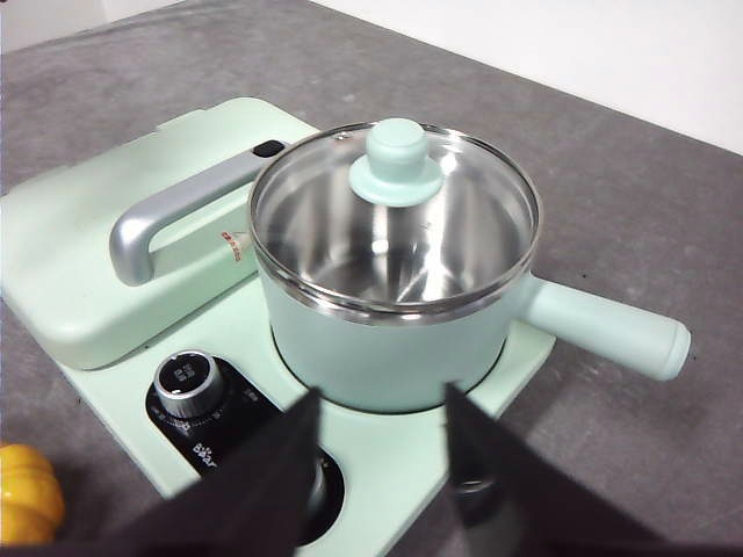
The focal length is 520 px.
For the fingertips to be even with the yellow pumpkin at (31, 510), the arm must advance 0.103 m.
To line up with the yellow pumpkin at (31, 510), the gripper must shift left.
The distance separating the lid at (375, 196) from the fingertips is 0.155 m.
The up/down offset of the yellow pumpkin at (31, 510) from the tool axis, in the gripper's own frame, is 0.137 m down.
